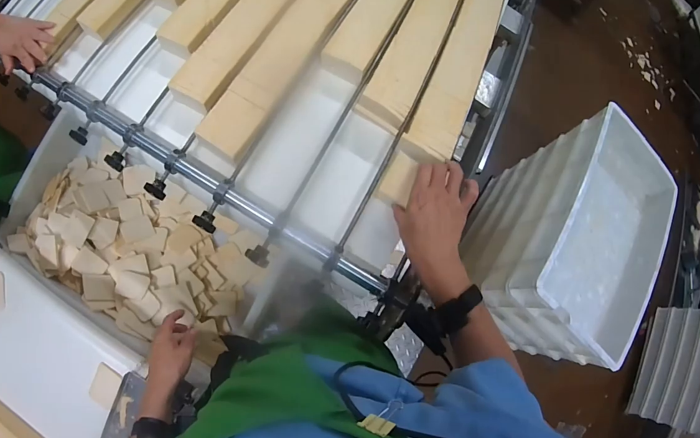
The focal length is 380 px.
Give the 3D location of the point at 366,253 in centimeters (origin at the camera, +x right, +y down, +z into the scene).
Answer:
(2.5, 5.1, 57.5)

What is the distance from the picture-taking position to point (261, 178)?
0.564 meters

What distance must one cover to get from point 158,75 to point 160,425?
579mm

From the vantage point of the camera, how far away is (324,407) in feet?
0.927

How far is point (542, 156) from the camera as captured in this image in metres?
1.304

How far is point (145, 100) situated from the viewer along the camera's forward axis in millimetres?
574

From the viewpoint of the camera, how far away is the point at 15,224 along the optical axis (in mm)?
645

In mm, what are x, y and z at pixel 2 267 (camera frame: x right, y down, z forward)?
(-663, 101, 507)

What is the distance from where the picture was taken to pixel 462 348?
435 mm

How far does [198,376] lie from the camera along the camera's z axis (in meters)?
0.694

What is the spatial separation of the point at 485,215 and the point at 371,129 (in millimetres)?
1025

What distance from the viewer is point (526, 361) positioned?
198.1 cm

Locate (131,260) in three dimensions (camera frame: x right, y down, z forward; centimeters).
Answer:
(-47.7, 9.5, 74.0)

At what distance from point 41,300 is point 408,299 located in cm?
63.7

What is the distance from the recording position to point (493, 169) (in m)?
1.791
